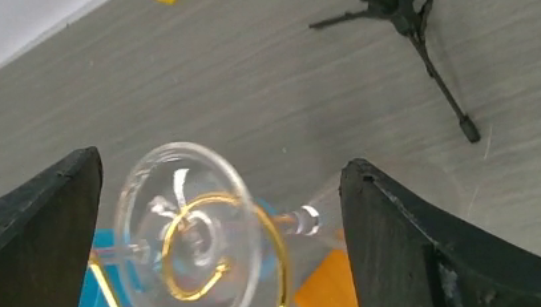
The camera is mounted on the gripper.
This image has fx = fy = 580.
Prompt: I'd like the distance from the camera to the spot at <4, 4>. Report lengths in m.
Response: ~0.721 metres.

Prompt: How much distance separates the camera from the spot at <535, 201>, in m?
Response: ~0.464 metres.

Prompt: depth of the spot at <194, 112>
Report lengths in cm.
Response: ~64.4 centimetres.

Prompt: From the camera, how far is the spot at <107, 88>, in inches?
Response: ~28.4 inches.

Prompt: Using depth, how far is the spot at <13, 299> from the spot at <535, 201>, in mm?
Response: ~447 millimetres.

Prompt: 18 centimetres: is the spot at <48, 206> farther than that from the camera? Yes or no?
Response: No.

